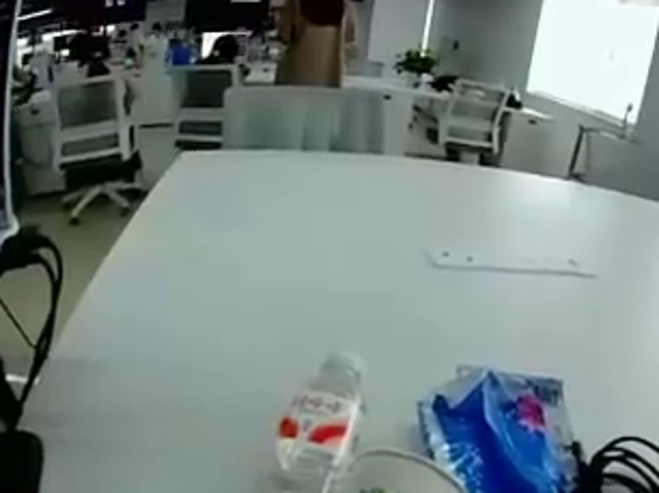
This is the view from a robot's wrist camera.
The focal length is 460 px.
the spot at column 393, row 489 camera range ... 21.8 centimeters.
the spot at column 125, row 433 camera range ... 31.1 centimeters.
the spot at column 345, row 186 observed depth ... 88.9 centimeters.
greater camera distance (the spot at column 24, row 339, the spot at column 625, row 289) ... The spot at column 24, row 339.
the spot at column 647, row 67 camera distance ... 268.0 centimeters.
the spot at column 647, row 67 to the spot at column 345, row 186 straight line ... 322.6 centimeters.
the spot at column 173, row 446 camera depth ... 30.5 centimeters.
